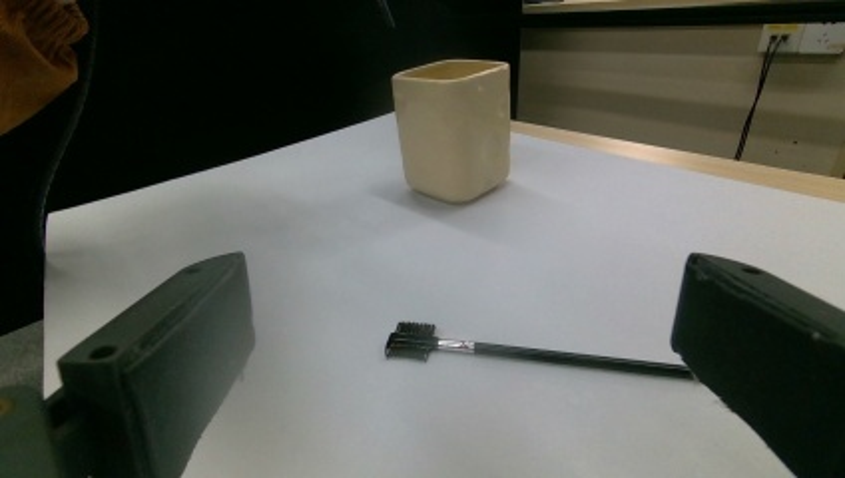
| farther one between the cup and the small brush | the cup |
| width of the cup | 9.7 cm |
| d(the small brush located at (411,343), the cup located at (453,92)) | 19.6 cm |
